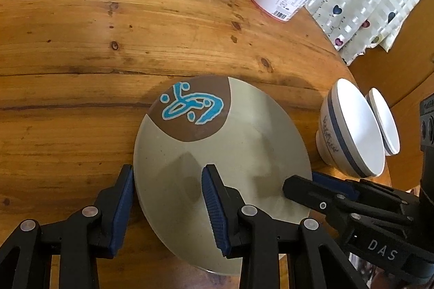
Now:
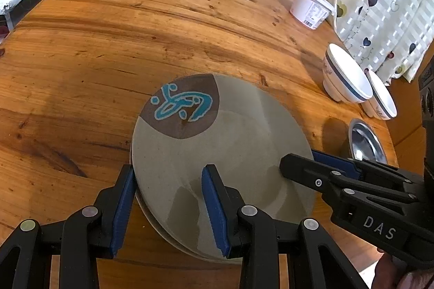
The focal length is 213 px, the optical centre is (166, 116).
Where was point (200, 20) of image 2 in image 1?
[89, 101]
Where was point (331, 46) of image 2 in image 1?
[339, 92]
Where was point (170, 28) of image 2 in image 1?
[29, 158]
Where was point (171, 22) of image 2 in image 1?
[30, 136]
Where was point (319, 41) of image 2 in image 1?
[297, 40]
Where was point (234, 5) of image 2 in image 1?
[161, 19]
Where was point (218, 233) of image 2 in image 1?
on the gripper
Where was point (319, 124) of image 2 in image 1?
hidden
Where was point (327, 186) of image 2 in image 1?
on the gripper
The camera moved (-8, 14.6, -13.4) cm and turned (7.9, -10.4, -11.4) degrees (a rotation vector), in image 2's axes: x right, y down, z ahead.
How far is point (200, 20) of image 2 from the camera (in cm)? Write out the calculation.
Same point in image 1: (89, 101)
Lens distortion: too large to triangulate
Depth by eye ≈ 29.3 cm
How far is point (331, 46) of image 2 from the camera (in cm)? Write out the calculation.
Same point in image 1: (339, 92)
Lens distortion: too large to triangulate
Depth by eye ≈ 25.4 cm
